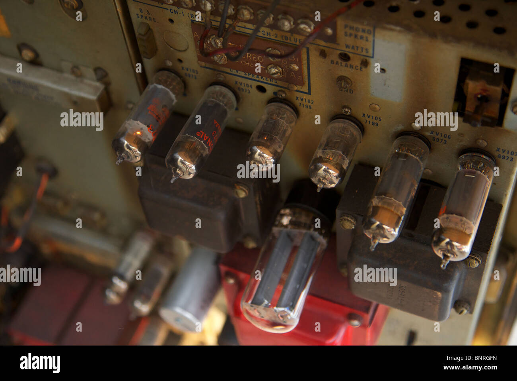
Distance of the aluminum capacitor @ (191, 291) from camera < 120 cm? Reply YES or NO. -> YES.
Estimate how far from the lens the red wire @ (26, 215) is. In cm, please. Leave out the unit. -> 64.4
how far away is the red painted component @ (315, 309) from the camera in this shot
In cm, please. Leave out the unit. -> 52.4
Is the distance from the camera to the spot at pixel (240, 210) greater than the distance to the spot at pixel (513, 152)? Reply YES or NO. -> YES.
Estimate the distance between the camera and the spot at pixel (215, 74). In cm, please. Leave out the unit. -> 48.4
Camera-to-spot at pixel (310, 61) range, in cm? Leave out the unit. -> 45.1
